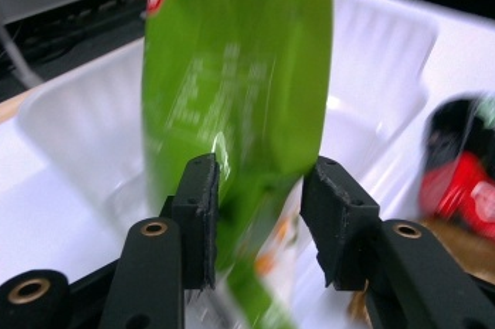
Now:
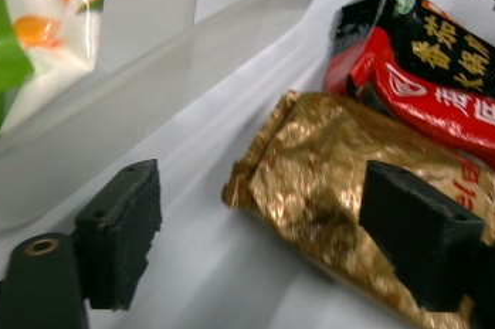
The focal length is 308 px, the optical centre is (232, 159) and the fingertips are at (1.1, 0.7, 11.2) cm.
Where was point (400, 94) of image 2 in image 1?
[487, 219]
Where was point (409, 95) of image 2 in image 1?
out of view
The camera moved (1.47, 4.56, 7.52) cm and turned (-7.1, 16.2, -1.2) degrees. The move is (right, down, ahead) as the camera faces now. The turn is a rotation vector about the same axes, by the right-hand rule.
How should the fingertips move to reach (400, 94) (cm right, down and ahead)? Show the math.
Same point in image 1: (487, 219)
Lens distortion: small
Without the rotation = (487, 219) rotated by (7.1, -16.2, 1.2) degrees = (362, 177)
Shift in y = 177 - 94 = 83 px
Pixels from centre = 177 - 159 = 18 px
Depth = (focal length * move down - pixels from centre * move ahead) / shift = (308 * 4.56 - 18 * 7.52) / 83 = (1404.48 - 135.36) / 83 = 1269.12 / 83 = 15.3 cm
Right of the camera = (x - centre x) * depth / focal length = (400 - 232) * 15.3 / 308 = 8.3 cm
Down from the camera = (y - centre y) * depth / focal length = (94 - 159) * 15.3 / 308 = -3.2 cm
From the fingertips = (right, down, depth) - fingertips = (8.3, -3.2, 15.3) - (1.1, 0.7, 11.2) = (7.2, -3.9, 4.1) cm
If I closed now, would that point be between the fingertips? no
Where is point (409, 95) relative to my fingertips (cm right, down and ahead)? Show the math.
Same point in image 1: out of view, so can't triangulate
Depth ~ 15.2 cm
Right of the camera = (x - centre x) * depth / focal length = (409 - 232) * 15.2 / 308 = 8.7 cm
Down from the camera = (y - centre y) * depth / focal length = (95 - 159) * 15.2 / 308 = -3.2 cm
From the fingertips = (right, down, depth) - fingertips = (8.7, -3.2, 15.2) - (1.1, 0.7, 11.2) = (7.6, -3.9, 4.0) cm
If I closed now, would that point be between the fingertips? no
